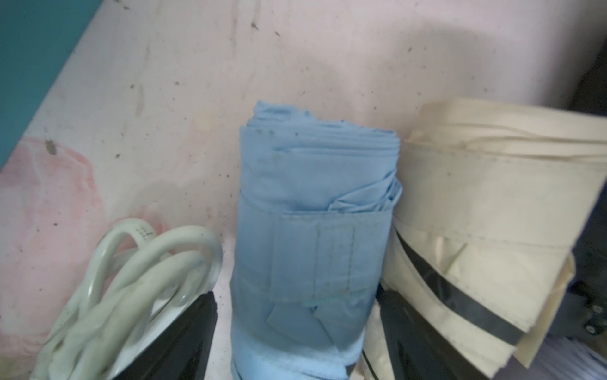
| finger alignment to the light-blue fabric umbrella | Right: 0.01 metres / up: 0.06 metres |
